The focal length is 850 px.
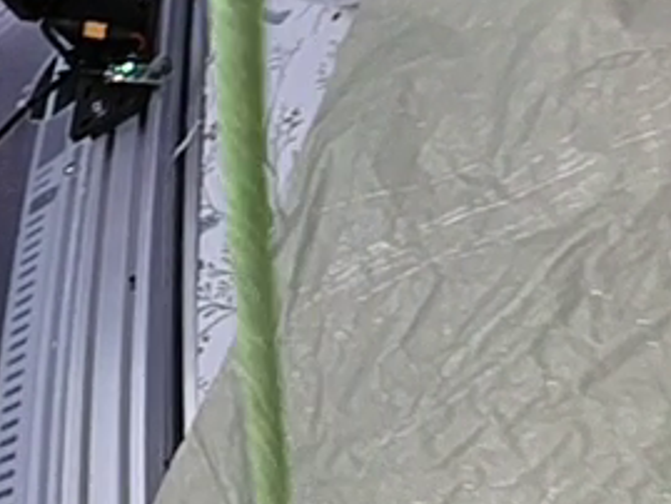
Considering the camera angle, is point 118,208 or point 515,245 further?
point 118,208

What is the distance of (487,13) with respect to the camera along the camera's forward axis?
0.355m

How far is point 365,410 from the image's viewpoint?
1.107 ft

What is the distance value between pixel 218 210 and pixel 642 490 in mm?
281

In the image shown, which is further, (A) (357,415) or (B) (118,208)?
(B) (118,208)

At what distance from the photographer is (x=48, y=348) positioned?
1.591 ft

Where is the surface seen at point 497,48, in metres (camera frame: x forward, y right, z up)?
(0.349, 0.069, 0.086)

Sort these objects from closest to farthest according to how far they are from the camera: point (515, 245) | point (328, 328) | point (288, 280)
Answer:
point (515, 245)
point (328, 328)
point (288, 280)

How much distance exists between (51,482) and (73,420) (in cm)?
3.7

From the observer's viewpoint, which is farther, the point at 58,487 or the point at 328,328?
the point at 58,487

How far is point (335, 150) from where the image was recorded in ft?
1.270

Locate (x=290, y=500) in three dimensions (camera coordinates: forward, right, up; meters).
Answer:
(0.339, -0.019, -0.101)

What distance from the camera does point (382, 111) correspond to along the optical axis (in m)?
0.379

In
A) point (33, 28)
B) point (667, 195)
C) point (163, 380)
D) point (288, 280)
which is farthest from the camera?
point (33, 28)

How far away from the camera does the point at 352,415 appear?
341 mm

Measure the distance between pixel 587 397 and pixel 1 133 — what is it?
0.541m

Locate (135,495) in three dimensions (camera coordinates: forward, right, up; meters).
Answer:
(0.394, -0.097, -0.118)

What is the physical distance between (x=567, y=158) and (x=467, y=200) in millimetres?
46

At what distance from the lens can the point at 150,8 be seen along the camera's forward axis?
24.47 inches

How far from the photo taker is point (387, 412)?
33.2cm

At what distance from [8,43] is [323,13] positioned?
0.409 m

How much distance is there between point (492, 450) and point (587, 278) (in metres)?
0.072

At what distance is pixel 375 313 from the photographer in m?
0.352
